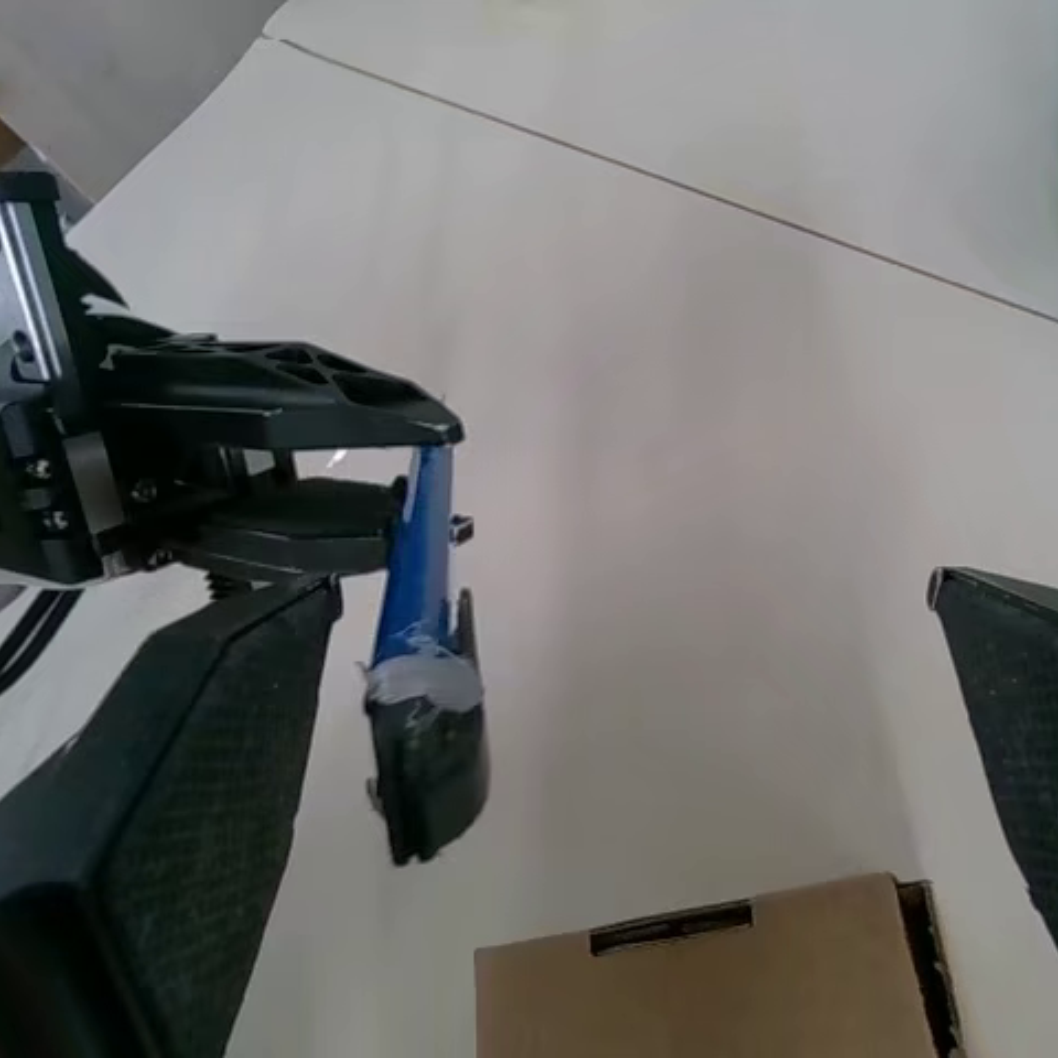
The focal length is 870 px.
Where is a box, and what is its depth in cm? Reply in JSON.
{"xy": [823, 970], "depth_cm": 15.3}
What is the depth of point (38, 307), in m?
0.155
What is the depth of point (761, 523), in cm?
27.4
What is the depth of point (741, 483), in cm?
28.4
